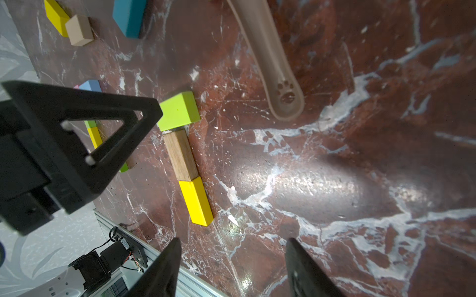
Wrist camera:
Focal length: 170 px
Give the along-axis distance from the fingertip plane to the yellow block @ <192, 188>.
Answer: 10.4 centimetres
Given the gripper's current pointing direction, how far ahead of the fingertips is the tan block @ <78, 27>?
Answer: 23.7 centimetres
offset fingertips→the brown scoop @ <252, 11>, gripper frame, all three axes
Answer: right 1.1 centimetres, up 11.3 centimetres and forward 6.5 centimetres
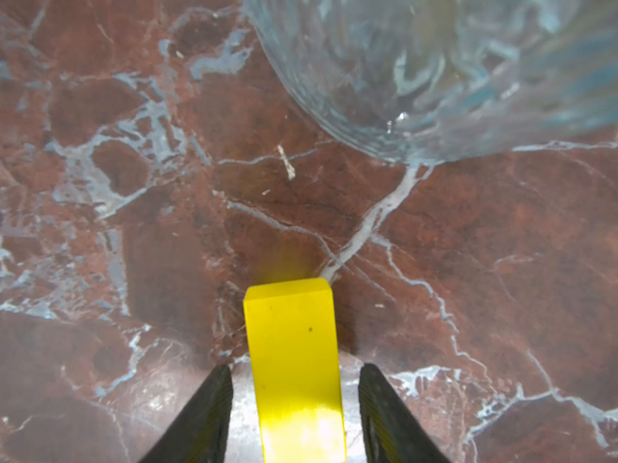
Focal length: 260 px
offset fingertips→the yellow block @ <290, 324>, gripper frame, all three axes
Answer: left 0.2 centimetres, up 2.4 centimetres and forward 0.1 centimetres
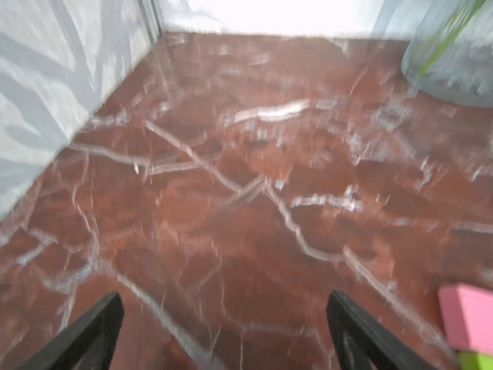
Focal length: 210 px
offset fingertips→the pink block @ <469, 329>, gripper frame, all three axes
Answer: right 12.5 centimetres, down 2.1 centimetres and forward 0.0 centimetres
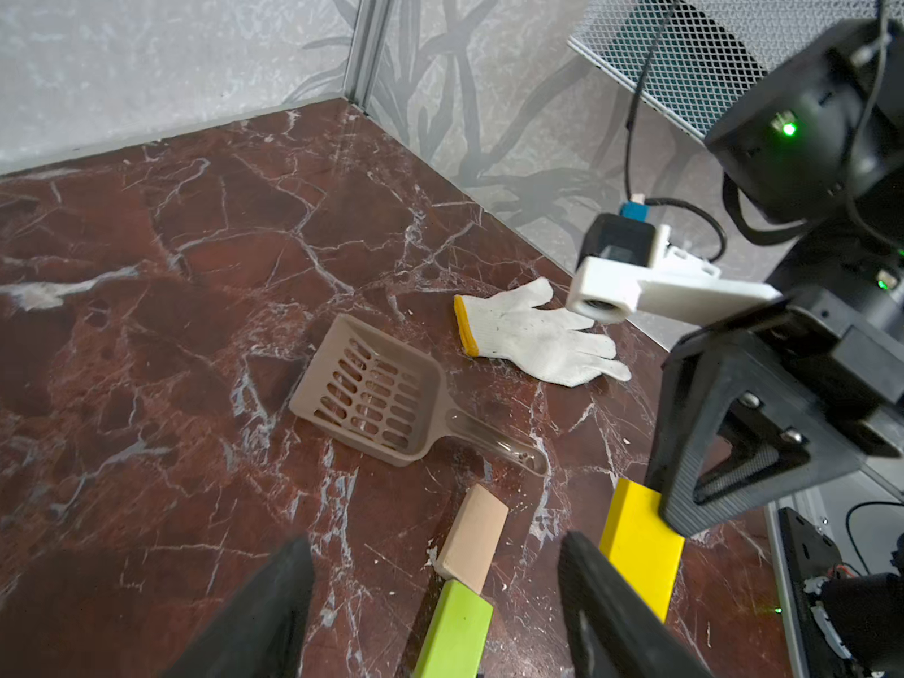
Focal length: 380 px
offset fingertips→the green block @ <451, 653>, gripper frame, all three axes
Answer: right 0.9 centimetres, down 15.2 centimetres and forward 5.1 centimetres
